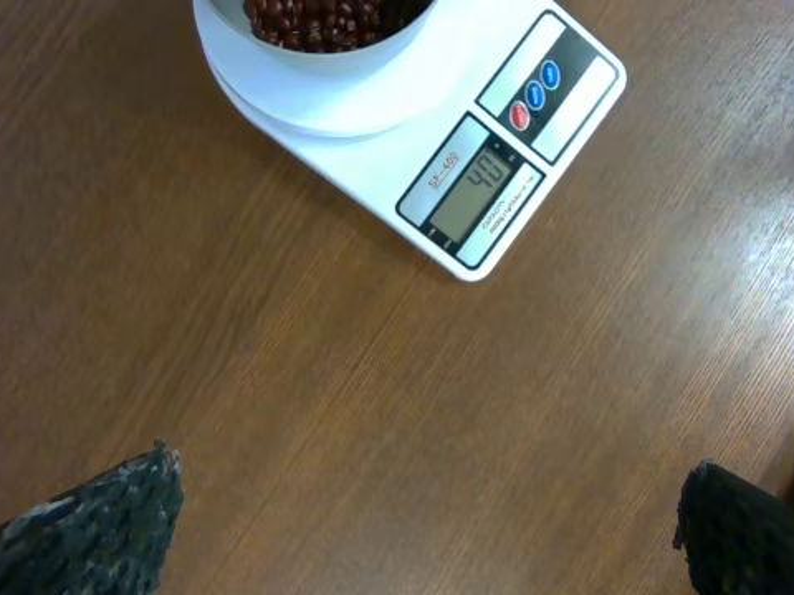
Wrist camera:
Question: How far are you from the bowl near (323, 37)? Measure from the fingertips.
(1) 154 millimeters
(2) 236 millimeters
(3) 361 millimeters
(4) 100 millimeters
Answer: 2

